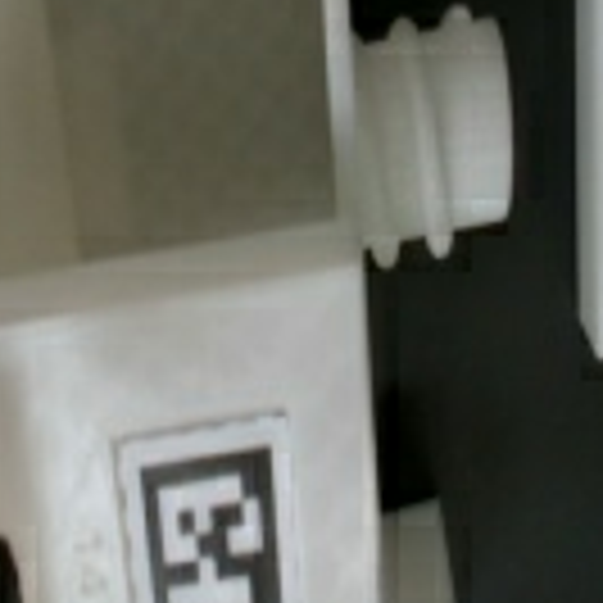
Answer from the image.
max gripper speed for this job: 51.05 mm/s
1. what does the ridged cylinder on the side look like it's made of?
plastic
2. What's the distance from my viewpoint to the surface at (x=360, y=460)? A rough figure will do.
approx. 11cm
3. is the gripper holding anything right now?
can't tell, no grip is visible
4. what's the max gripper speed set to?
51.05 mm/s
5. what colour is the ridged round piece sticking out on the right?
white
